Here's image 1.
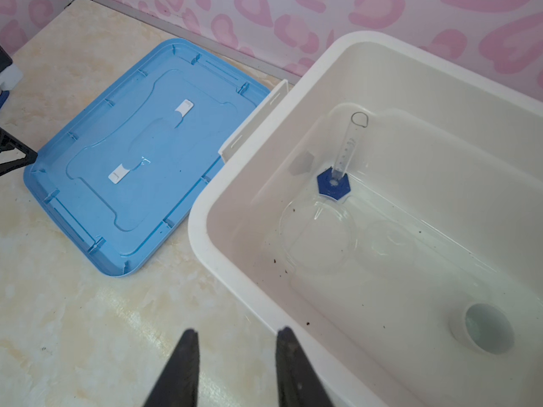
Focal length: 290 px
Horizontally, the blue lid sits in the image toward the left.
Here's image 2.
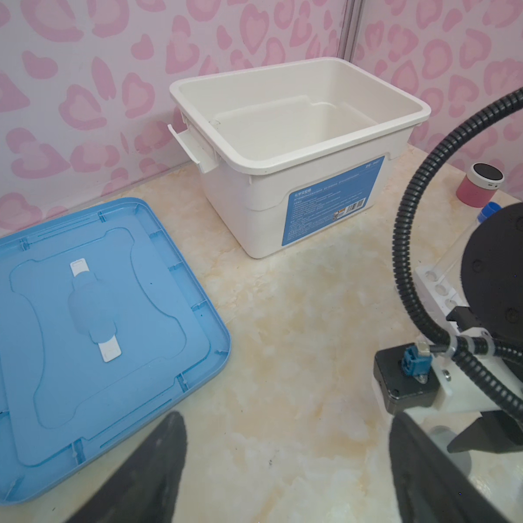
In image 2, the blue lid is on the left.
